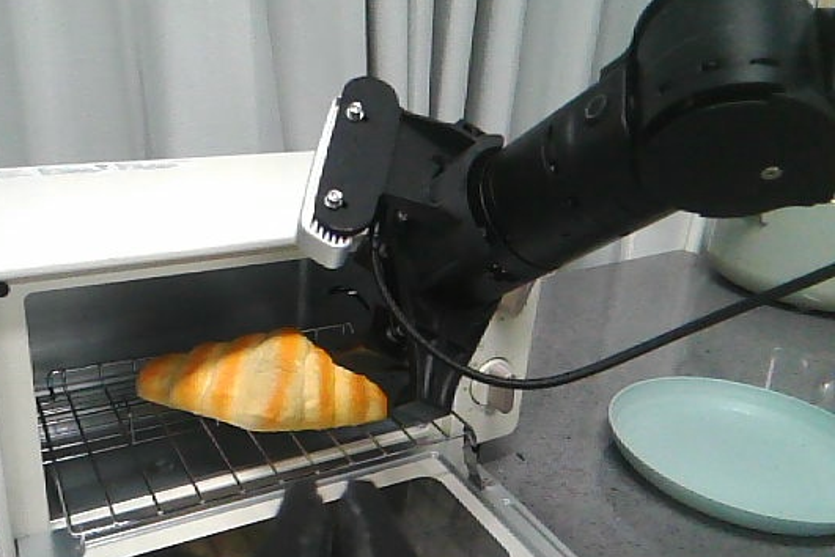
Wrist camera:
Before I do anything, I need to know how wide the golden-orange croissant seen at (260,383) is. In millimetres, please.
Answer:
59 mm.
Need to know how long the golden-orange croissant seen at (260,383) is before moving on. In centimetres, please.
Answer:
14.5 cm.
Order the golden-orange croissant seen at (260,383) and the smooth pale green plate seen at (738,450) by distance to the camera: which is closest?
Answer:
The golden-orange croissant.
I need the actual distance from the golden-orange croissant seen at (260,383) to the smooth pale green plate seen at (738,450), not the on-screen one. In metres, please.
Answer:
0.402 m.
